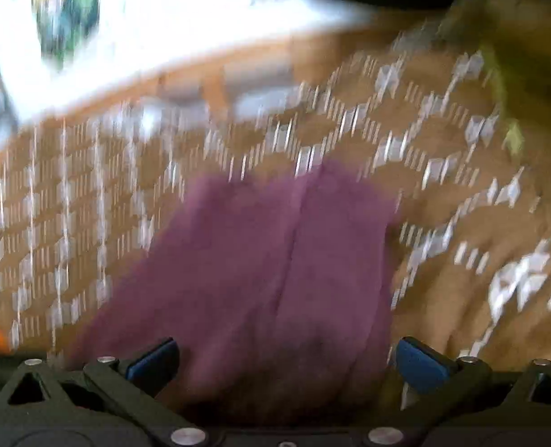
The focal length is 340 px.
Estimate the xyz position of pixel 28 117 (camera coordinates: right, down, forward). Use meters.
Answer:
(-0.774, -0.357, 0.811)

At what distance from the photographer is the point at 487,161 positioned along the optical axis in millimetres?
247

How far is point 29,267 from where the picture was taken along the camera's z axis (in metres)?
0.417

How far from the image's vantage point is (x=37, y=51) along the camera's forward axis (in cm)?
69.0

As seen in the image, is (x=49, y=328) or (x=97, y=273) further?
(x=97, y=273)

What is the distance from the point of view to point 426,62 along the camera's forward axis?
336mm

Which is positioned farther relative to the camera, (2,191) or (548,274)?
(2,191)

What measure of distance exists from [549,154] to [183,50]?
71.5 cm

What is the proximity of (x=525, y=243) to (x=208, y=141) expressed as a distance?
0.427 m

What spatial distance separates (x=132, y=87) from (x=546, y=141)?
29.61 inches

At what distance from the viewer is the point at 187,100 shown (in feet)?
2.229

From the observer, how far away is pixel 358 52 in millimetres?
555

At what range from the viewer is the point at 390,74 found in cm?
36.7

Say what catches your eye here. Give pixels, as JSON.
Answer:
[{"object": "soft purple folded cloth", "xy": [265, 272]}]

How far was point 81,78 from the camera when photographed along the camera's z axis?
2.395 ft

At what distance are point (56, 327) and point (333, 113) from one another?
0.418 metres

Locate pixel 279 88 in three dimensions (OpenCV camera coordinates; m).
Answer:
(0.006, -0.279, 0.656)

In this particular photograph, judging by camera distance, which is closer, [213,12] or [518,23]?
[518,23]
